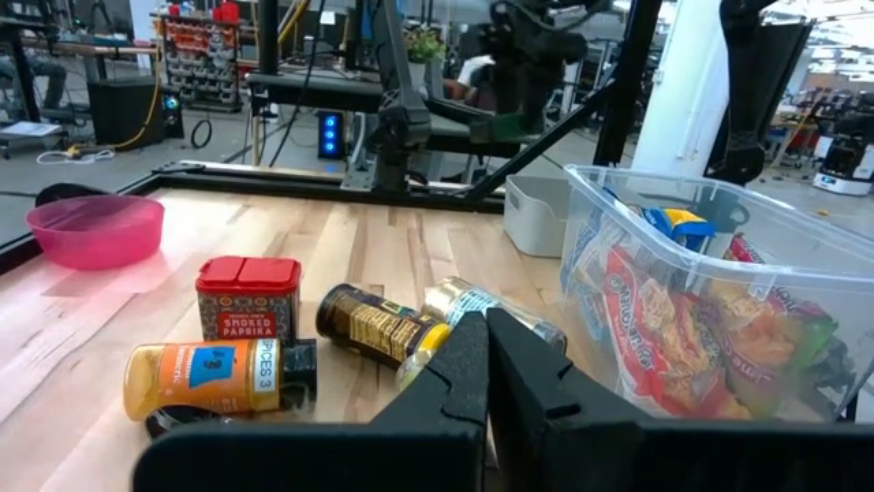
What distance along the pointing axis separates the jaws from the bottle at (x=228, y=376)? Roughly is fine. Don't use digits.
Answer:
one hundred thirty-two millimetres
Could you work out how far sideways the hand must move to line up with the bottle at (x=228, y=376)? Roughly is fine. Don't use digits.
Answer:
left: one hundred forty-two millimetres
